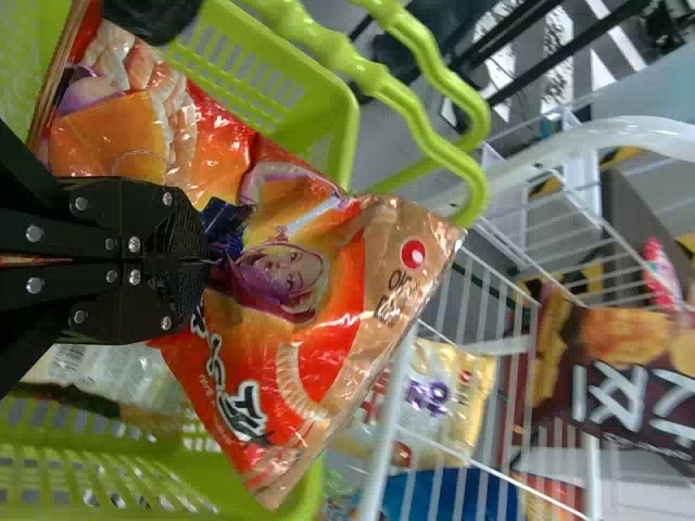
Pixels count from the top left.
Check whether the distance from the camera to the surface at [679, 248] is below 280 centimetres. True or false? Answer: true
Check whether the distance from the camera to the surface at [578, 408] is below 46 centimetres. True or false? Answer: true
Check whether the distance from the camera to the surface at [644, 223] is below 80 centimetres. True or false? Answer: false
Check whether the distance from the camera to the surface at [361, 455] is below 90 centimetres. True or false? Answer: true
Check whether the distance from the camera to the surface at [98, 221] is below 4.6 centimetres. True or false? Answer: false
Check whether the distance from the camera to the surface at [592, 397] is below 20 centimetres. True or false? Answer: false
